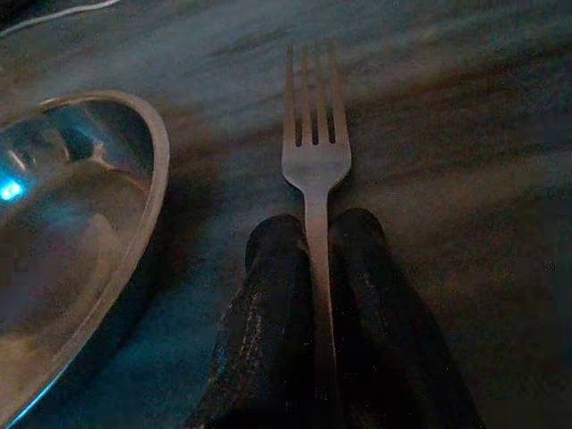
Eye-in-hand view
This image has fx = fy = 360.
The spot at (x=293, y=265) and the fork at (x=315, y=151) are 6.1 cm apart.
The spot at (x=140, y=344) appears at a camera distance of 9.6 cm.
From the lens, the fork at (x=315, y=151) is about 12.9 cm away.
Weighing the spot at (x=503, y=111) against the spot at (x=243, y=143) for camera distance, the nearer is the spot at (x=503, y=111).
